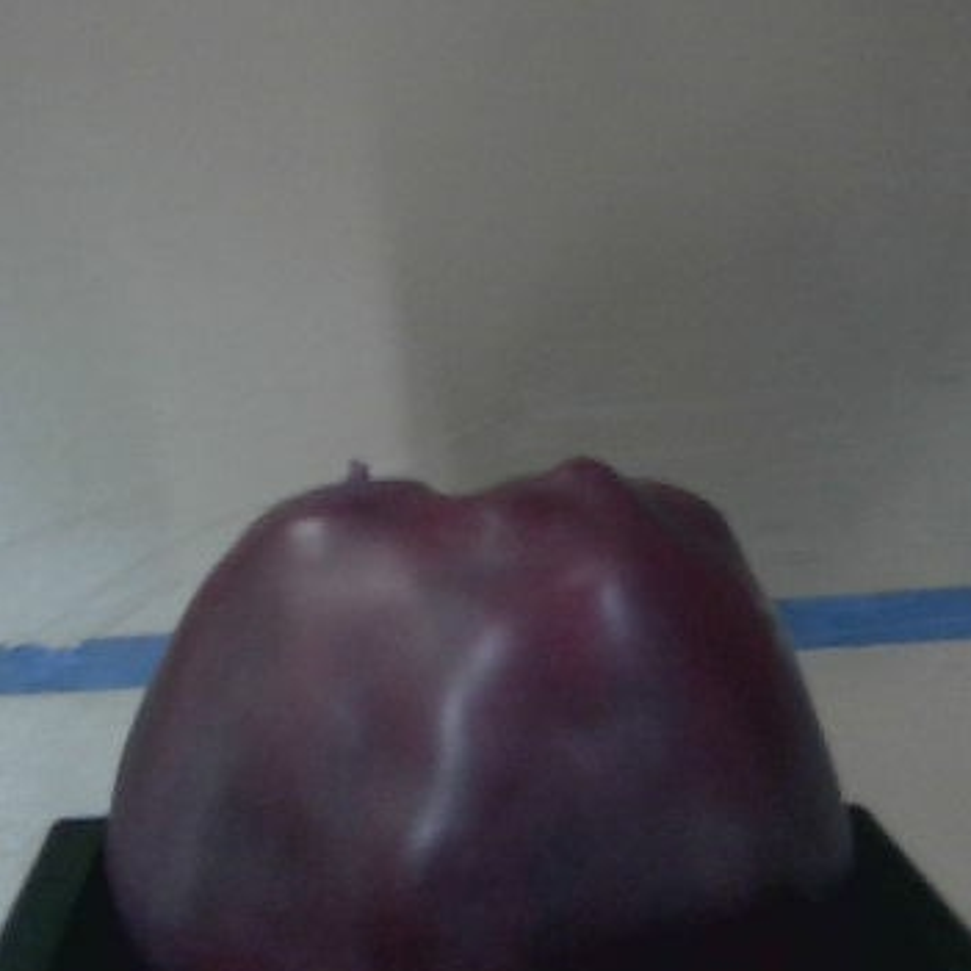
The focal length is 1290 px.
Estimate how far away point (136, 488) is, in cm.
23.5
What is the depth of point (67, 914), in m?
0.126
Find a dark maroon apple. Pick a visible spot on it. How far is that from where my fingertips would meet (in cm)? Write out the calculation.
Where the fingertips would meet: pixel (451, 856), depth ≈ 16.0 cm
Dark maroon apple: pixel (477, 781), depth ≈ 13.1 cm
Forward = object depth - fingertip depth = 13.1 - 16.0 = -2.9 cm
Right of the fingertips ≈ 0.1 cm
Down from the fingertips ≈ -1.8 cm
Straight-line distance = √(forward² + right² + down²) = √((-2.9)² + 0.1² + (-1.8)²) = 3.4 cm
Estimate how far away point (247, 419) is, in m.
0.232
